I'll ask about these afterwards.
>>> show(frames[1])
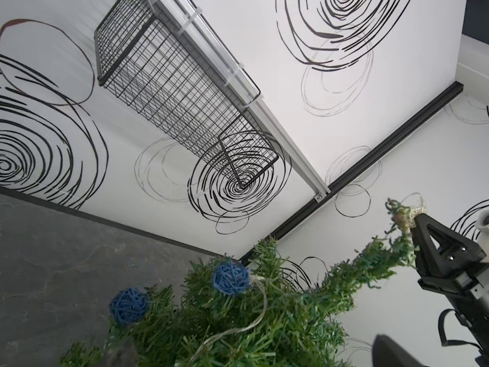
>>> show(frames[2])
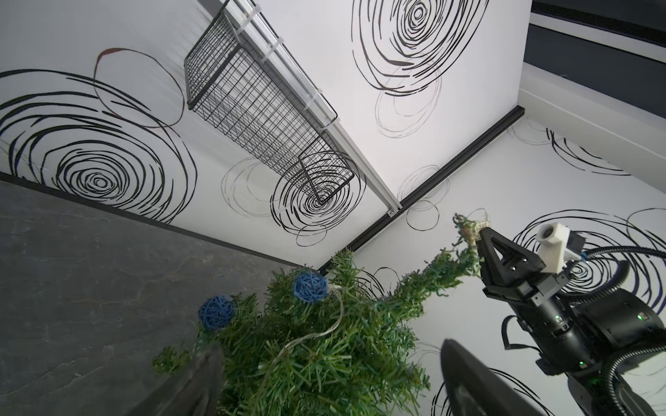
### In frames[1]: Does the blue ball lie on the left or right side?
left

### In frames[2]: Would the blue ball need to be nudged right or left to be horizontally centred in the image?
right

